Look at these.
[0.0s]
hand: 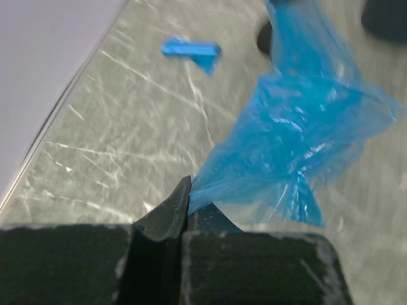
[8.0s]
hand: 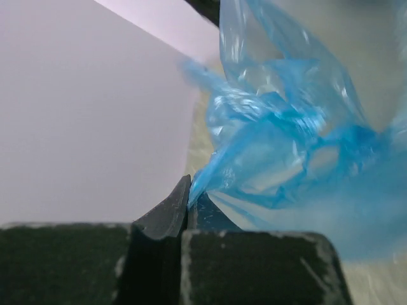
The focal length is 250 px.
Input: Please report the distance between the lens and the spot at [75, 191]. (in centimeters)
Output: ~62.5cm
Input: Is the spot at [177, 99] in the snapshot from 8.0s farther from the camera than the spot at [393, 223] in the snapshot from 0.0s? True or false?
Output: True
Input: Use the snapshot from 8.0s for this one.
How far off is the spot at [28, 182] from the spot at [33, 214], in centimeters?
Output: ~7.7cm
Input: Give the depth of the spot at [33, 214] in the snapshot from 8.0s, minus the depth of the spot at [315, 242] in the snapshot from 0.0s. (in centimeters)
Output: 52.9cm
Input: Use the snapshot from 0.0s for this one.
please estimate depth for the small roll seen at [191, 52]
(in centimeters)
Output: ~49.5cm
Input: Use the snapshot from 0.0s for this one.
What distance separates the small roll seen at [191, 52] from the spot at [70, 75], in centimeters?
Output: ~29.9cm
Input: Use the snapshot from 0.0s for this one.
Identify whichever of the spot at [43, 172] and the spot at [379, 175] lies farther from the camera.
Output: The spot at [43, 172]
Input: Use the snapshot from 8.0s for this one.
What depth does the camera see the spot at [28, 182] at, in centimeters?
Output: ~57.1cm
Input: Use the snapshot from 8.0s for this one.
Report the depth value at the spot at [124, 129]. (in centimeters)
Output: ~73.6cm
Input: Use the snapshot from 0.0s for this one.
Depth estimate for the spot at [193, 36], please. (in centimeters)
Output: ~52.9cm
